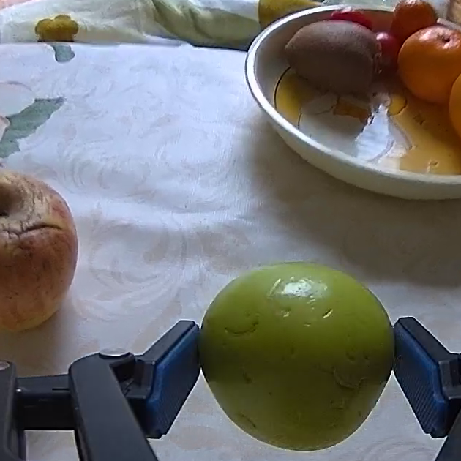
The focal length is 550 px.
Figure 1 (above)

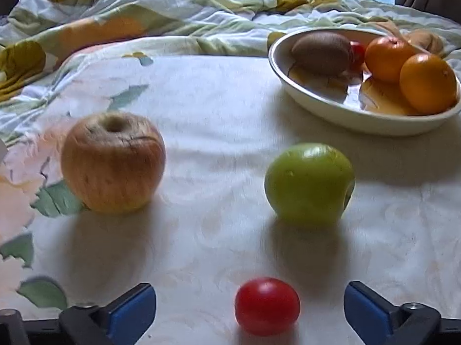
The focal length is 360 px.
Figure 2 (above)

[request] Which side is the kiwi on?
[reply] Right
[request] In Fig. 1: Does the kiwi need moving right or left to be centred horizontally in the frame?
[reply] Left
